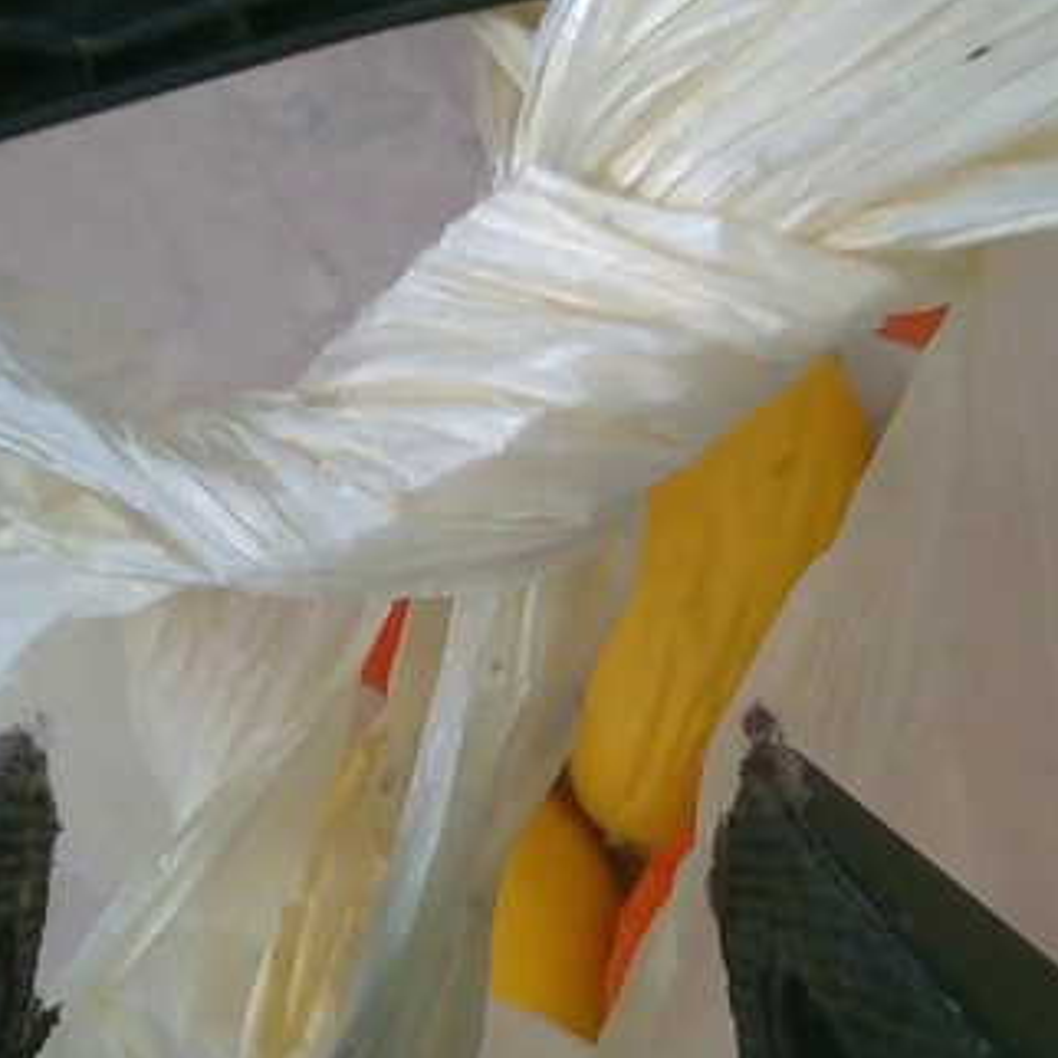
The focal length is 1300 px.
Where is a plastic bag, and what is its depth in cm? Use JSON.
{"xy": [793, 116], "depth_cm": 8.9}
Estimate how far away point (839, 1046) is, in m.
0.076
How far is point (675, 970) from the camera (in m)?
0.286
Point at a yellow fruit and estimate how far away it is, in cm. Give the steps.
Location: (560, 898)
Edges: (542, 1012), (572, 811)
Size in the image = sqrt((572 - 542)^2 + (1012 - 811)^2) = 203 px
Actual size: about 4.4 cm
Depth = focal length * actual size / size in the image = 1300 * 4.4 / 203 = 28.2 cm
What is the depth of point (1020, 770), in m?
0.278
